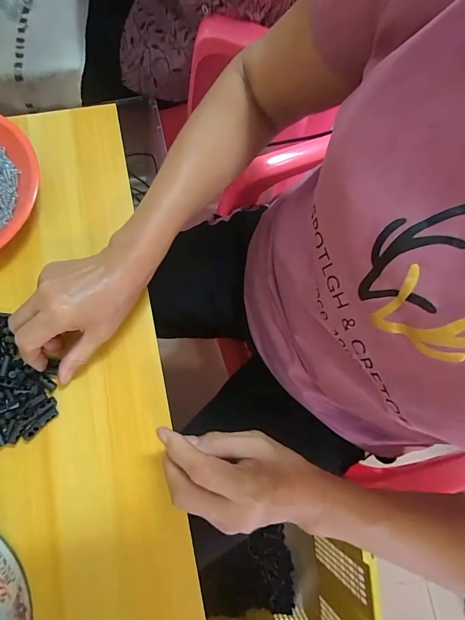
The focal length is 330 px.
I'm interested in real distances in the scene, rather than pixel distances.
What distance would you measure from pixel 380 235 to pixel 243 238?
256 mm

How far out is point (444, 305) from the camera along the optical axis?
198 mm

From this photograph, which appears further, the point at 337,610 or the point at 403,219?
the point at 337,610

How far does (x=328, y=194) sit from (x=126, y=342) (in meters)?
0.225

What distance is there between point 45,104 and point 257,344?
484mm

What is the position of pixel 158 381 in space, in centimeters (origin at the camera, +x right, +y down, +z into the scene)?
(-8.6, 7.6, 34.4)

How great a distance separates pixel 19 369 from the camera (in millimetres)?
283

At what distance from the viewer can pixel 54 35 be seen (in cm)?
43.8

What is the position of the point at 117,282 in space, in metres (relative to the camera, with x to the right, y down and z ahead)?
(-0.107, -0.025, 0.282)

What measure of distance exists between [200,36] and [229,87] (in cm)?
24.6

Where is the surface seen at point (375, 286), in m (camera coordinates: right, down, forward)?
(0.082, -0.014, 0.225)

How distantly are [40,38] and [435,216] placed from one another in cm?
56.0

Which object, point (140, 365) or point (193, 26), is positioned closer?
point (140, 365)

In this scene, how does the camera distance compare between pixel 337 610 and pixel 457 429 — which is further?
pixel 337 610

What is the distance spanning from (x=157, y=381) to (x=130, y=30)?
59.9 cm

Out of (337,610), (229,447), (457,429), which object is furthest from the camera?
(337,610)

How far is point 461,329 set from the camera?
19.3 centimetres

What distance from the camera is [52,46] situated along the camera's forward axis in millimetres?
434

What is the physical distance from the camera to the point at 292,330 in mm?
363

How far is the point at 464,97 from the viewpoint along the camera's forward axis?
17.6 centimetres

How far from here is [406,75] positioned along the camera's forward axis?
0.616 feet

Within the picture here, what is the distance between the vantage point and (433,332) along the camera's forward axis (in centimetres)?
20.3

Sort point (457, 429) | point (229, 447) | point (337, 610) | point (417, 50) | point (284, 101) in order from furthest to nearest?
point (337, 610)
point (284, 101)
point (229, 447)
point (457, 429)
point (417, 50)
